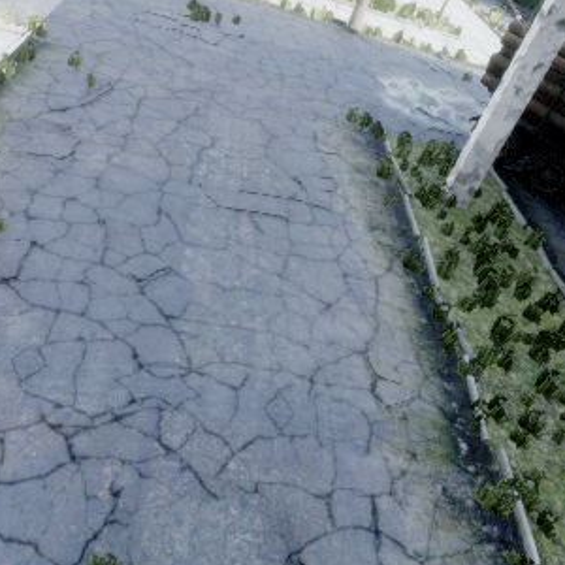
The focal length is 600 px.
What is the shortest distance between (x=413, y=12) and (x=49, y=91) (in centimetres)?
2082

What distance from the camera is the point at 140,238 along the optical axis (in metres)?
9.44

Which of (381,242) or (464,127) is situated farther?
(464,127)

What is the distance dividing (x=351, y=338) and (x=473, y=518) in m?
2.77

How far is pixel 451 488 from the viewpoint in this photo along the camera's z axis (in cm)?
800

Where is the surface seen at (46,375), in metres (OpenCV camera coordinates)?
(-2.76, 1.03, 7.22)

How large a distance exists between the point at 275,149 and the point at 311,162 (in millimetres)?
837

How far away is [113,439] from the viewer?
6957 millimetres

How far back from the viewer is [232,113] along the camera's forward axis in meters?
13.5

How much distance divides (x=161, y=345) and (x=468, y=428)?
433 centimetres

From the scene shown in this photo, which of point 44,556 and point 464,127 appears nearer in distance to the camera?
point 44,556

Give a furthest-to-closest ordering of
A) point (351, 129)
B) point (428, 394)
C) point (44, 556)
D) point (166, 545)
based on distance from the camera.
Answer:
point (351, 129), point (428, 394), point (166, 545), point (44, 556)

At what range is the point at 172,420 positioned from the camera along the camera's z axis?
7361 mm

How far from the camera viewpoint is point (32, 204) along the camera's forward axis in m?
9.20

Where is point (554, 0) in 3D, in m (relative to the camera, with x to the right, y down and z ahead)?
(5.00, -5.19, 10.50)

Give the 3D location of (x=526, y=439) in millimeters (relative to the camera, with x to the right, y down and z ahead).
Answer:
(3278, 2023, 8764)

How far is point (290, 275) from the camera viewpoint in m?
9.96

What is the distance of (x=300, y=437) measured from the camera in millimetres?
7789

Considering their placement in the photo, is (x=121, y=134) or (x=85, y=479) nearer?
(x=85, y=479)

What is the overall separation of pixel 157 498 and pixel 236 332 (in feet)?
8.64

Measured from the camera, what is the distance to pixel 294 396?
8.21 metres

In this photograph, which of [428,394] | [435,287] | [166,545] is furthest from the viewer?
[435,287]

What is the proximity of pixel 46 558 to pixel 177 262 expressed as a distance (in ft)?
14.5
